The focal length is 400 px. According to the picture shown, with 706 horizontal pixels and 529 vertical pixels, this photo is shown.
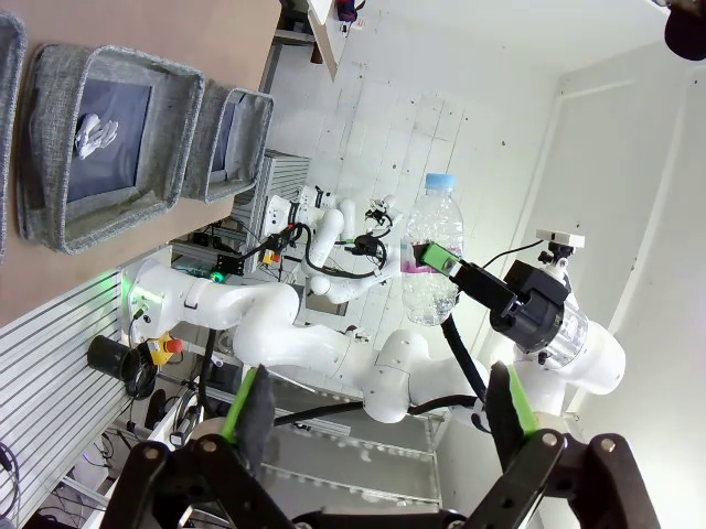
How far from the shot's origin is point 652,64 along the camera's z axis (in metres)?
1.820

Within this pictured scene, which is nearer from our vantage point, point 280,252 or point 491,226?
point 280,252

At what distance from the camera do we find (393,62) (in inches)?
129.68

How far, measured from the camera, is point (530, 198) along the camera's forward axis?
3.491 metres

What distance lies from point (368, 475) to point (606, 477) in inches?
152.83

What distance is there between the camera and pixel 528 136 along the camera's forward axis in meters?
3.414

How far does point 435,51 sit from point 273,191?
2304mm

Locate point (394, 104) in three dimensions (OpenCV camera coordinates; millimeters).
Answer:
(337, -1516, 3411)

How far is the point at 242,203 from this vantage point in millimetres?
2022

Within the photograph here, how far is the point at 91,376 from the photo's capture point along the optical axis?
747mm

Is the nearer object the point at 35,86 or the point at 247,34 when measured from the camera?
the point at 35,86

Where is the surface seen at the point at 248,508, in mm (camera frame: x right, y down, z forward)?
(-25, 54, 78)

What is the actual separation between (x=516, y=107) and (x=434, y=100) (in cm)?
80.0

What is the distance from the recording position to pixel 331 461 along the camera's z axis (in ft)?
11.481

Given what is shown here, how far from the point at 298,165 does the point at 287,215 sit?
646 millimetres

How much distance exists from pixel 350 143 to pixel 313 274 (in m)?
1.874

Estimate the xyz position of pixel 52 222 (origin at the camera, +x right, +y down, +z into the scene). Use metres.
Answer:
(-0.306, -0.049, 0.316)

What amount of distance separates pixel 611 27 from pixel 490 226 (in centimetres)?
214.8

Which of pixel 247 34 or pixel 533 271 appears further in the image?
pixel 247 34

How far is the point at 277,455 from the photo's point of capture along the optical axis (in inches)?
132.25

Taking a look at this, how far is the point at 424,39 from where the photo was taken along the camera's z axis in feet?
10.539

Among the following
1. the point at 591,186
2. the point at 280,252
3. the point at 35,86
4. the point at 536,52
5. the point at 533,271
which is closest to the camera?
the point at 35,86

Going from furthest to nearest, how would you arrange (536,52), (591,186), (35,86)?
1. (536,52)
2. (591,186)
3. (35,86)
